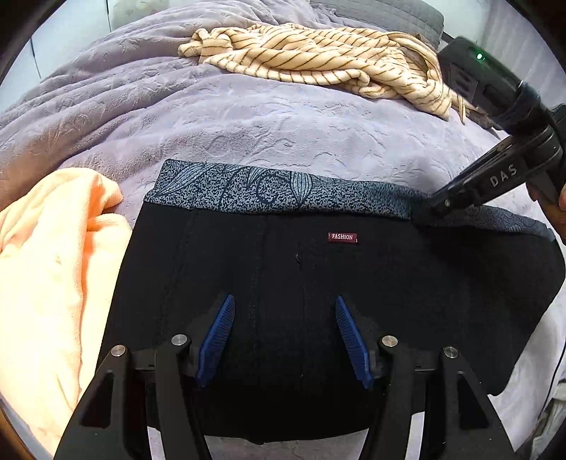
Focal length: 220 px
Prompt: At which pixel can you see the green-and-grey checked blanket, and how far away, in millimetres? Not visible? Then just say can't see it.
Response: can't see it

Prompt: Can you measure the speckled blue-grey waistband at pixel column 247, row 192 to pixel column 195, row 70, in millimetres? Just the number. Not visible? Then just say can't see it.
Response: 299

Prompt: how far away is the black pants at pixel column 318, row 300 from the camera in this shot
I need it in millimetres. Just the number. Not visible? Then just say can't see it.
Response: 128

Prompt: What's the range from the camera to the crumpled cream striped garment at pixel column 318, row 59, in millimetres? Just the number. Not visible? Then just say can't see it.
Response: 269

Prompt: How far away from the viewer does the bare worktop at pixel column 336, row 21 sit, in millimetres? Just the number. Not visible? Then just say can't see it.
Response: can't see it

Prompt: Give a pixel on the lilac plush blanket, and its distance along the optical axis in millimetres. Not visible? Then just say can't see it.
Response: column 247, row 116, 212 mm

